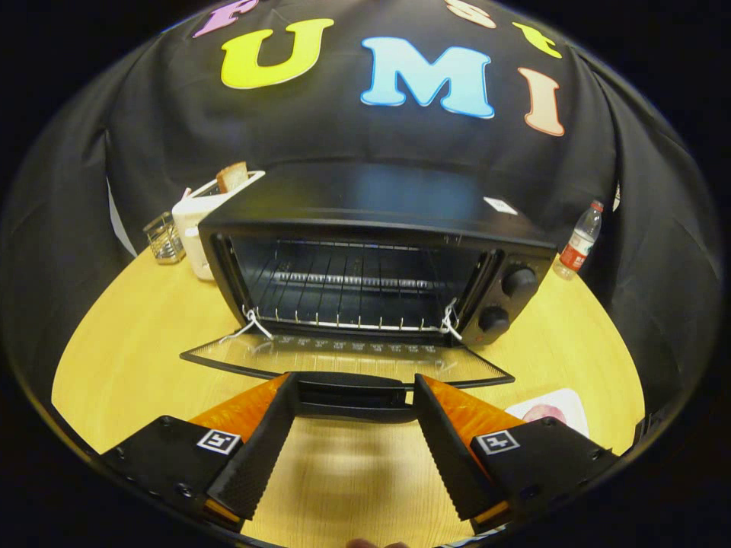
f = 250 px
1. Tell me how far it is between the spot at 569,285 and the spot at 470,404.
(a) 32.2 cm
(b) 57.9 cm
(b) 57.9 cm
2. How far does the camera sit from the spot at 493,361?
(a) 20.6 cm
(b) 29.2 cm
(b) 29.2 cm
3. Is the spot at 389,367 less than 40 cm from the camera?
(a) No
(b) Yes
(b) Yes
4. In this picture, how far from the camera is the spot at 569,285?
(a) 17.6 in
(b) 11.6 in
(a) 17.6 in
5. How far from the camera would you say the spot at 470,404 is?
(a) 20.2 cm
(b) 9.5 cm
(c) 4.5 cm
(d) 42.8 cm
(b) 9.5 cm
